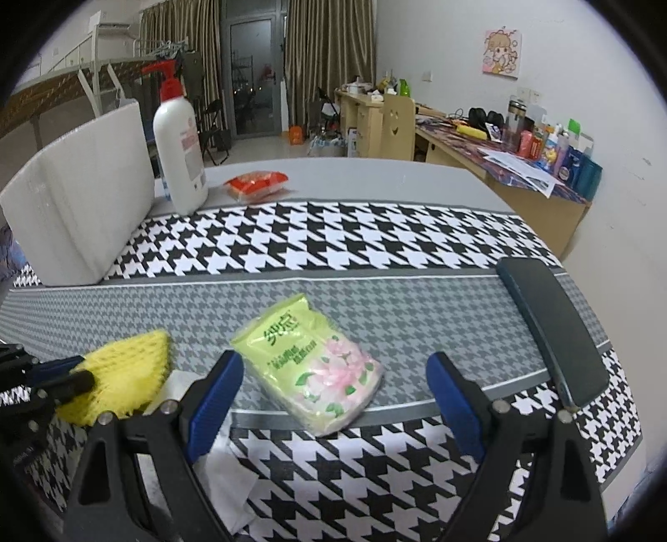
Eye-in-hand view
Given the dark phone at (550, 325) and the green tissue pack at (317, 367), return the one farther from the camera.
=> dark phone
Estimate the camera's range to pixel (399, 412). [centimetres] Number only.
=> 13.0
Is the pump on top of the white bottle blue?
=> No, the pump is red.
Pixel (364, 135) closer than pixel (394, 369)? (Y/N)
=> N
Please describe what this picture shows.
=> A gripper with blue pads is positioned over a table with a houndstooth-patterned covering, on which lie several items including a green and white floral packet, a yellow sponge-like object, a dark phone-like object and a white pump bottle, with a cluttered desk and a bunk bed in the background.
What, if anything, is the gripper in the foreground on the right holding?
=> It is holding nothing, as its jaws are open around the floral packet.
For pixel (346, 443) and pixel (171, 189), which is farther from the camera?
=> pixel (171, 189)
